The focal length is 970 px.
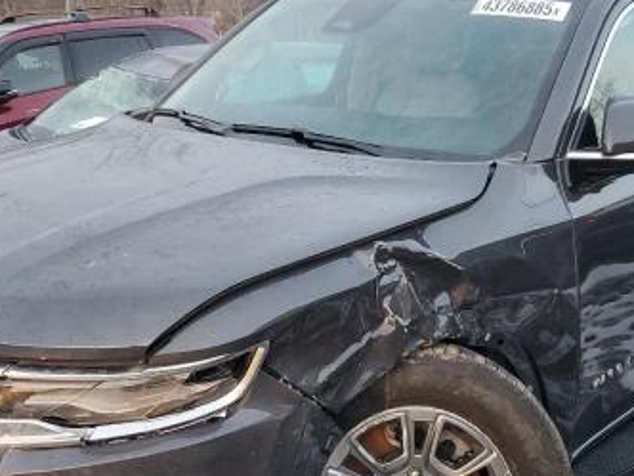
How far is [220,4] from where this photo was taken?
40126 millimetres

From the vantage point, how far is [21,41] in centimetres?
806

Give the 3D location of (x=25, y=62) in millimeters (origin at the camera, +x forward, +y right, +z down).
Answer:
(8098, -2400, -1447)

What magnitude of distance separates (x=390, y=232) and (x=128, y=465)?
2.80ft

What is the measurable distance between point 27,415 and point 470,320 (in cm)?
112

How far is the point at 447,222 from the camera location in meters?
2.54

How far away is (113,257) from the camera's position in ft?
7.26

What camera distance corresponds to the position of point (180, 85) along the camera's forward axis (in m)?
3.97

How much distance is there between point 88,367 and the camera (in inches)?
78.8

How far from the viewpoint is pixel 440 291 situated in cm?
244

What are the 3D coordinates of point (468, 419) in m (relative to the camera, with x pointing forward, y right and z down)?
(2.45, 0.39, 0.46)

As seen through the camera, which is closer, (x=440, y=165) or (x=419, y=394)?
(x=419, y=394)

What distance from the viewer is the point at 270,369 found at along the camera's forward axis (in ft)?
6.84

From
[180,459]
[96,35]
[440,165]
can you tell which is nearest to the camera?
[180,459]

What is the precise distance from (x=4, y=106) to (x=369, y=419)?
6194 millimetres

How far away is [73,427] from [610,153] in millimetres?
1724

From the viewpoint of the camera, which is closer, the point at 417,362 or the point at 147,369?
the point at 147,369

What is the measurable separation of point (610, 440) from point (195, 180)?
5.55 feet

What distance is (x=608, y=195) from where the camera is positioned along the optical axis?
9.81 feet

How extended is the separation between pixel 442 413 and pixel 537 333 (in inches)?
18.2

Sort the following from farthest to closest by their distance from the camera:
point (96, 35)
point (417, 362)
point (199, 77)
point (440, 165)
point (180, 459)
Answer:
point (96, 35) → point (199, 77) → point (440, 165) → point (417, 362) → point (180, 459)

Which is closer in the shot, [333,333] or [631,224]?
[333,333]

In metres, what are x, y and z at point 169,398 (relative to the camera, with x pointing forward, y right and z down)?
(2.02, -0.31, 0.33)
